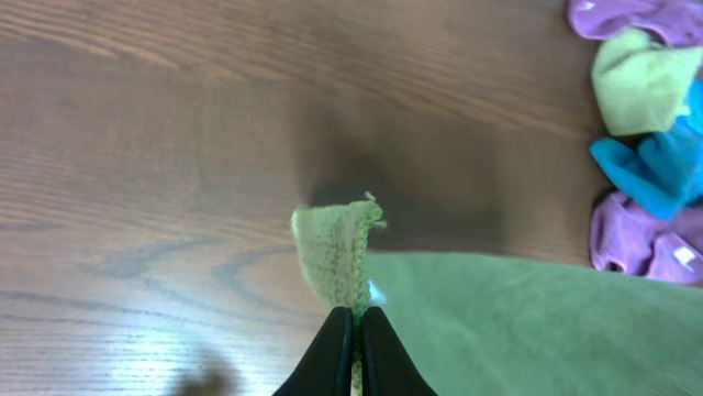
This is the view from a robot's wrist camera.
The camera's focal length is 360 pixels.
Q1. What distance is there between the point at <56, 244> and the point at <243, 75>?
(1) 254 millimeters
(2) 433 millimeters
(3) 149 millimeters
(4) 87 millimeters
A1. (1)

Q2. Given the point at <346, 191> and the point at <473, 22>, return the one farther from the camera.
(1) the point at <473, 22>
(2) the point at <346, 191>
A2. (1)

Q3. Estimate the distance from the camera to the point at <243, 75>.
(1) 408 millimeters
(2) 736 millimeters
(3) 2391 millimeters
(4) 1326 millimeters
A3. (1)

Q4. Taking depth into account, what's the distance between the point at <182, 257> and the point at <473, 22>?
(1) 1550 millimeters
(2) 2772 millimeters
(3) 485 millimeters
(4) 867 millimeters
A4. (3)

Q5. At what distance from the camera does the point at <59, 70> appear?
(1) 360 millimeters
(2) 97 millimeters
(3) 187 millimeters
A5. (1)

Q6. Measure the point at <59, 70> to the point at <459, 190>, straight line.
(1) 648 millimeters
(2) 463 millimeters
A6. (2)

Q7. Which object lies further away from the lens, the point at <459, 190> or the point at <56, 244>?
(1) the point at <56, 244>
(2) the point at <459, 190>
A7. (2)

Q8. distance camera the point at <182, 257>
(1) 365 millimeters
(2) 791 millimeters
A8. (1)

